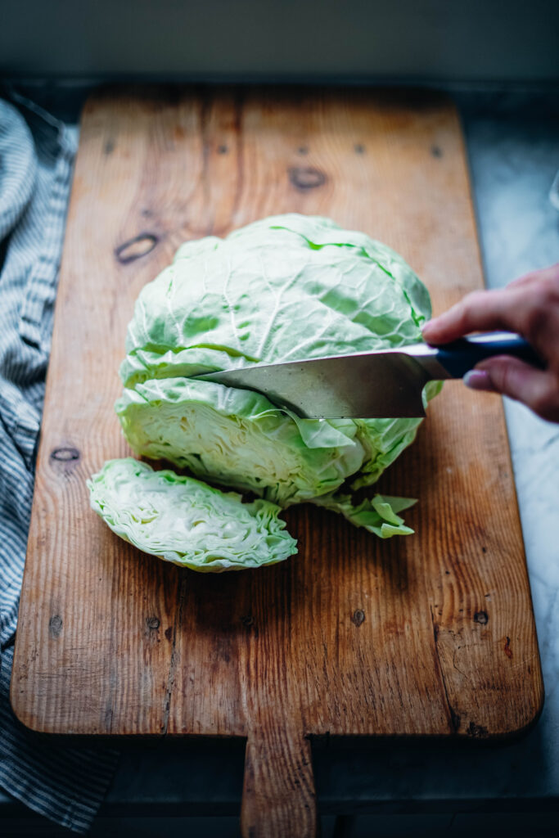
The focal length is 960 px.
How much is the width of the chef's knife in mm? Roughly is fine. Approximately 41 millimetres.
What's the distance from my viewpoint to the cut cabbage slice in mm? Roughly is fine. 662 millimetres or so.
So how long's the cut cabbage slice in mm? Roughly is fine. Somewhere around 150 millimetres.
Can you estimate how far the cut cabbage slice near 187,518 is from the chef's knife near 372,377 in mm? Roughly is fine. Around 164 millimetres, point to point.
